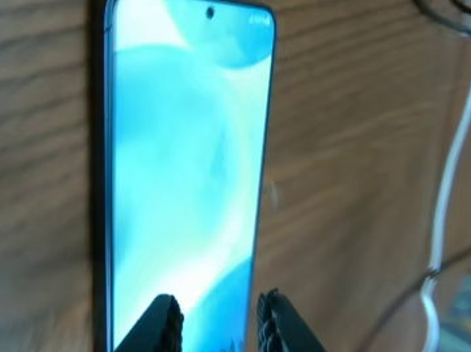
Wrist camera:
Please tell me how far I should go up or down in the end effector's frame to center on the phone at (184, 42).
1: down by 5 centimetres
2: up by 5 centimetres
2: up by 5 centimetres
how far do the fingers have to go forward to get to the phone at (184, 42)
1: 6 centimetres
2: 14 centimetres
1: 6 centimetres
